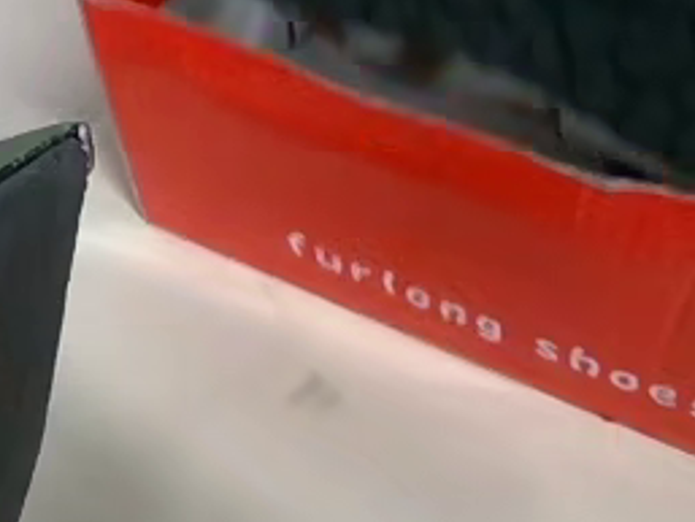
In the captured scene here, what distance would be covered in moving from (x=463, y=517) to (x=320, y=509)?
0.031 meters

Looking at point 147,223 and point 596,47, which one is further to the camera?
point 147,223

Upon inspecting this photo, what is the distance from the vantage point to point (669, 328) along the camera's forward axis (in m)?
0.213

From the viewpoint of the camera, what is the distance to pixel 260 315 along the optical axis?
26.9 cm

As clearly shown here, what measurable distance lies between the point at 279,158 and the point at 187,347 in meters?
0.059

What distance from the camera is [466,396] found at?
254 mm

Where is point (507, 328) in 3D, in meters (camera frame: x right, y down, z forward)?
(0.035, 0.015, 0.241)

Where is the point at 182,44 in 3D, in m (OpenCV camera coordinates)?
(-0.034, -0.045, 0.216)

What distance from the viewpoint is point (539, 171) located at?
7.58 inches

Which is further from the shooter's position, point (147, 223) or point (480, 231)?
point (147, 223)

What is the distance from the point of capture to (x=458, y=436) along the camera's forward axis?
0.811 ft

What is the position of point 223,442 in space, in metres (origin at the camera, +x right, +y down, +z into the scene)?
(-0.028, 0.040, 0.247)

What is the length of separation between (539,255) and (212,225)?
0.093m

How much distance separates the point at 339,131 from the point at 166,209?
0.079 m

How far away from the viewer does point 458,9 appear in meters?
0.209

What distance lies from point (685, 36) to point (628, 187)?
1.29 inches

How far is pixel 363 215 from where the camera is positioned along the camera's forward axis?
0.232 m

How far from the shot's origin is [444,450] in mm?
245

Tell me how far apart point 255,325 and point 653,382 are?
0.096 meters

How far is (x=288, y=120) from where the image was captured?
21.8 cm
